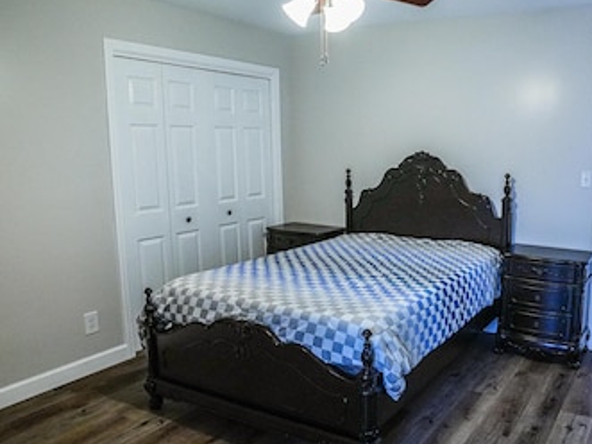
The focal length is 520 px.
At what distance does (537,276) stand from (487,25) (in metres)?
1.94

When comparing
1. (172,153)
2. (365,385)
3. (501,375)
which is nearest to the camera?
(365,385)

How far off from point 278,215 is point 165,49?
1.79 meters

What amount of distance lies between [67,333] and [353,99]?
2836mm

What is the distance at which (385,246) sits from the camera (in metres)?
3.98

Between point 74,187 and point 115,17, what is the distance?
3.71 ft

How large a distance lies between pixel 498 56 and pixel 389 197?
1.44m

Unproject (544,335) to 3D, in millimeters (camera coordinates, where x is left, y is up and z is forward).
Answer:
(-1742, -800, 3367)

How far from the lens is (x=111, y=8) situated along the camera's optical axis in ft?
12.0

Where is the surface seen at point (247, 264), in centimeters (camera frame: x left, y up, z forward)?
(29, -28, 361)

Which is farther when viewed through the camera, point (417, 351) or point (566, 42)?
point (566, 42)

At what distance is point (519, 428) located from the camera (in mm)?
2579

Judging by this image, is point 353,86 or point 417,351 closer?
point 417,351

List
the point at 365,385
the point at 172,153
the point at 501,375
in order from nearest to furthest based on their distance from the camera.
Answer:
1. the point at 365,385
2. the point at 501,375
3. the point at 172,153

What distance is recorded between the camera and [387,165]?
4531mm

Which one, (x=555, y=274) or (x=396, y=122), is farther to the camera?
(x=396, y=122)

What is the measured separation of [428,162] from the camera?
4173mm

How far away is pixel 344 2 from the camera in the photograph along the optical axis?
231 centimetres

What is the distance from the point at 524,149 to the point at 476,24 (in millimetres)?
1043

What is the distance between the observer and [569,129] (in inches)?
138

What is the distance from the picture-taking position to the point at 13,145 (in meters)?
3.32

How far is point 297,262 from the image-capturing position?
11.9 ft

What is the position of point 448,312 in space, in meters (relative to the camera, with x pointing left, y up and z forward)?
(-0.88, -0.52, 2.86)
